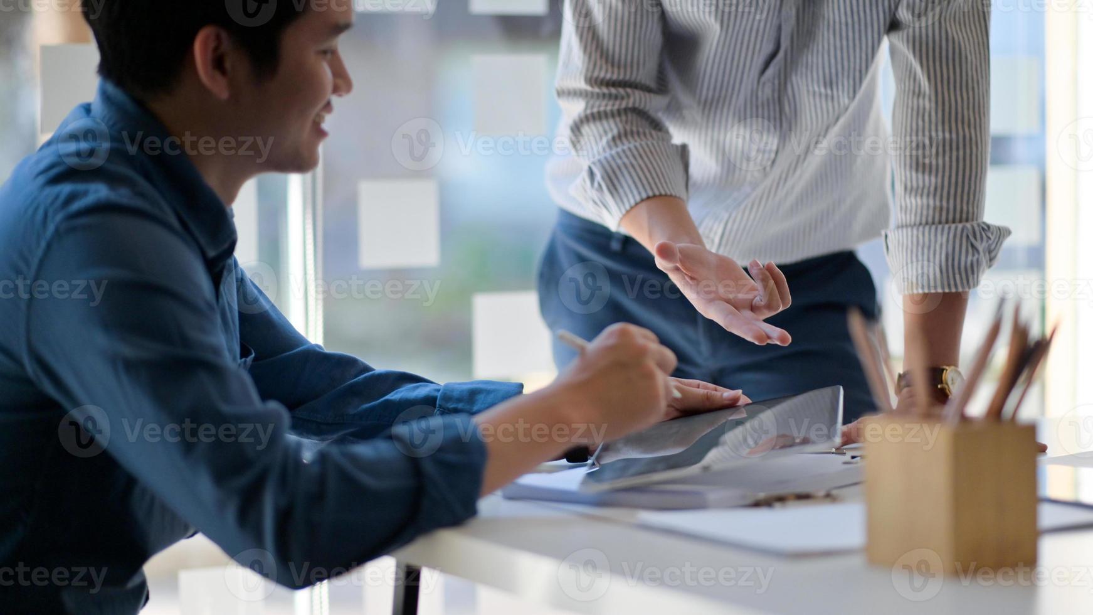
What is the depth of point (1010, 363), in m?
0.944
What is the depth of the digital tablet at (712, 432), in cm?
132.5
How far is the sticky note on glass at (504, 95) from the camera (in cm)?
246.7
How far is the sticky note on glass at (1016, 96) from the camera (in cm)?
271.1
